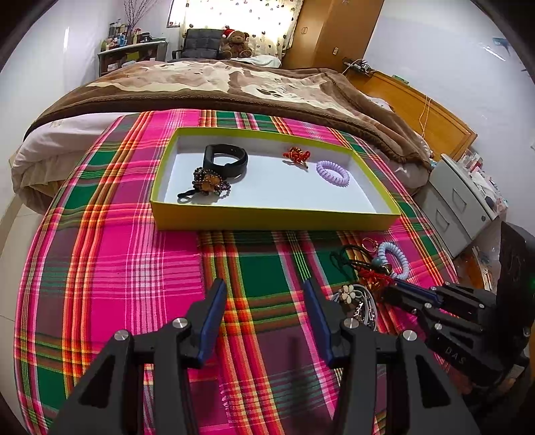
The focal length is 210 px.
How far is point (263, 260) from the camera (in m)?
0.176
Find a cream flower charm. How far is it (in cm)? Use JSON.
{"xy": [348, 295], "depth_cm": 15.7}
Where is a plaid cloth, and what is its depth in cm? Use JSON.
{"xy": [101, 272], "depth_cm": 12.7}
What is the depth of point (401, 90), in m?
1.059
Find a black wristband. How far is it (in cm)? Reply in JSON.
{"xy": [233, 169], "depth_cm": 22.1}
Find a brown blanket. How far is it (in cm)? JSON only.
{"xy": [314, 95], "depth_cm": 103.7}
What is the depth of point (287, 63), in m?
1.847
